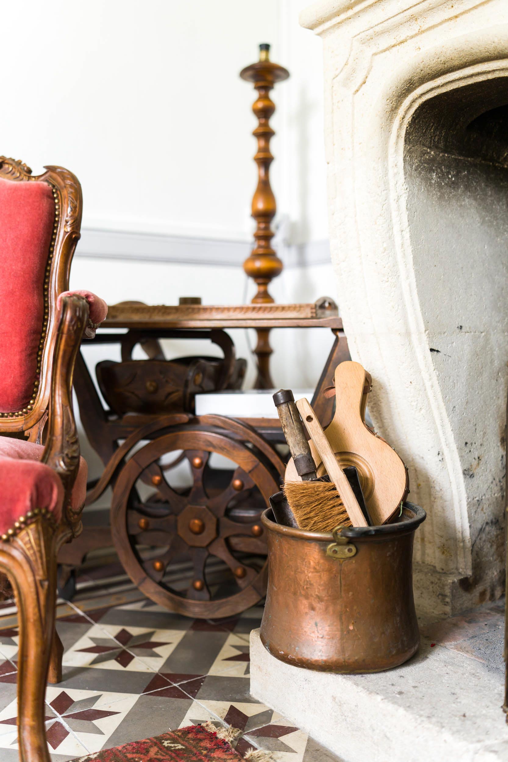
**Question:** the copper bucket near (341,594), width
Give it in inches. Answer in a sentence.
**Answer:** Width-wise, the copper bucket near (341,594) comes in at 10.8 inches.

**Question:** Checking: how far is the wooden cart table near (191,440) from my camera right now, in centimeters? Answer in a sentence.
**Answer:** The camera sees the wooden cart table near (191,440) at a depth of 231.7 centimeters.

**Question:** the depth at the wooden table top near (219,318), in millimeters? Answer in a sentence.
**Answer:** The range from the camera to the wooden table top near (219,318) is 2292 millimeters.

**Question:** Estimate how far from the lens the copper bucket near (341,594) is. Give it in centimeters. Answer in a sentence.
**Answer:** The copper bucket near (341,594) sits 186.6 centimeters from the camera.

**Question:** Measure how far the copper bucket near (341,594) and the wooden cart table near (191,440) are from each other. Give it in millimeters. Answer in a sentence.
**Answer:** Between the copper bucket near (341,594) and the wooden cart table near (191,440), the distance is 592 millimeters.

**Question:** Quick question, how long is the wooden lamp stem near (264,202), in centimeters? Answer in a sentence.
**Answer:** The estimate for the length of the wooden lamp stem near (264,202) is 96.1 centimeters.

